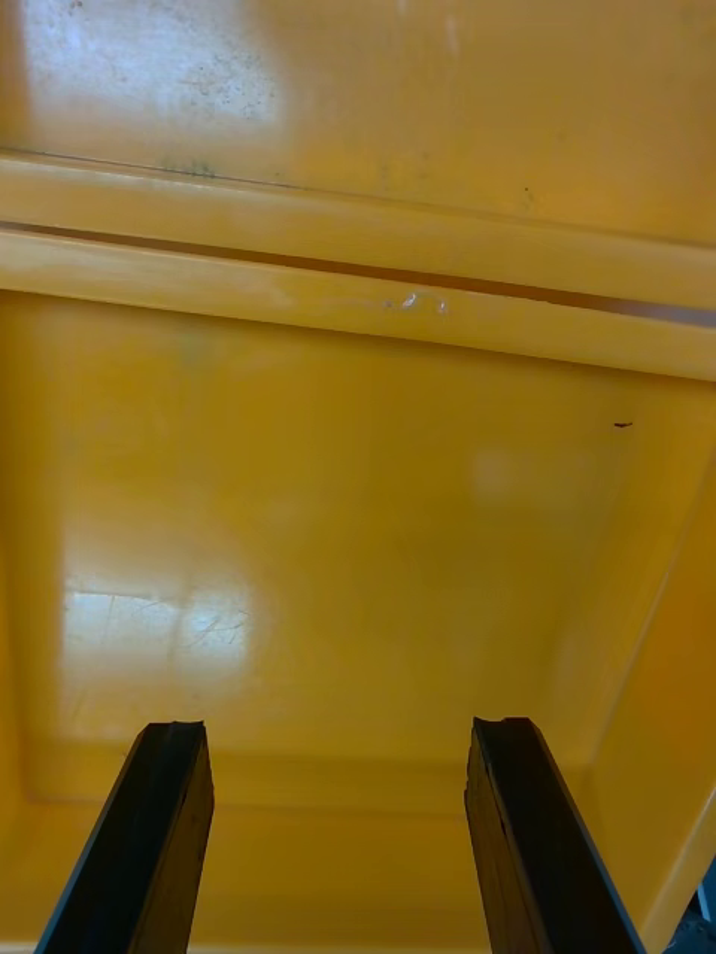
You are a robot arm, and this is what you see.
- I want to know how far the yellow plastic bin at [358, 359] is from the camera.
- Roughly 0.229 metres
